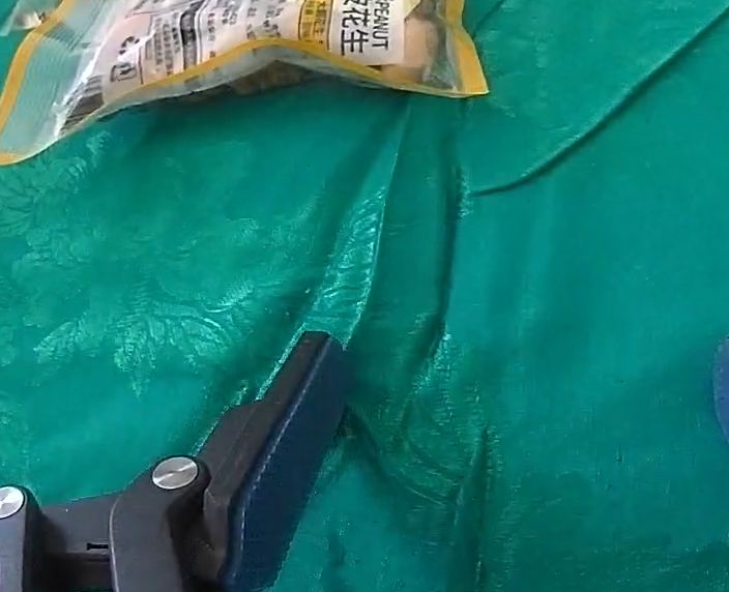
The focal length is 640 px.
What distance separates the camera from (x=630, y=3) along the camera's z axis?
0.169 metres

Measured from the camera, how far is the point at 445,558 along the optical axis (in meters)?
0.109

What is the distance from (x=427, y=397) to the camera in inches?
4.92

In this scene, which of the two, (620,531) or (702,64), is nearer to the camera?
(620,531)

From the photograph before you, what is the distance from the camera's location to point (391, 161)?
0.512 feet

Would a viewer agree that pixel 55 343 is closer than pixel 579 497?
No

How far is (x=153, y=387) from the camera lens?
0.139 m

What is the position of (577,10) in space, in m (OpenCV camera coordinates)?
(0.063, -0.086, 0.172)

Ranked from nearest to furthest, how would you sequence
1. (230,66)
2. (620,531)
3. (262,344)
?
(620,531) < (262,344) < (230,66)

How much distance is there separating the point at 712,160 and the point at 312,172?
0.100 metres

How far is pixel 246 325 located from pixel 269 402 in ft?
0.138

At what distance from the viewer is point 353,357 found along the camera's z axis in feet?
0.432

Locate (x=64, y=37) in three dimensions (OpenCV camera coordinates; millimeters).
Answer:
(-107, -79, 188)

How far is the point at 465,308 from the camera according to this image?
0.132 m

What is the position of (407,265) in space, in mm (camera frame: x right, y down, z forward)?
(9, -7, 140)

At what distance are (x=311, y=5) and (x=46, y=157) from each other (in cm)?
10.2

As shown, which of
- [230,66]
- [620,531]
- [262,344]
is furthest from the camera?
[230,66]

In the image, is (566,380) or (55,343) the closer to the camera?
(566,380)

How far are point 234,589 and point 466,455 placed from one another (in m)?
0.058

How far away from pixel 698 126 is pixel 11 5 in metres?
0.306

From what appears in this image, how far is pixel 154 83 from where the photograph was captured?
164mm

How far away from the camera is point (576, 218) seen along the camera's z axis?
13.7 centimetres

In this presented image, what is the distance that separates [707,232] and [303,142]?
0.104 metres
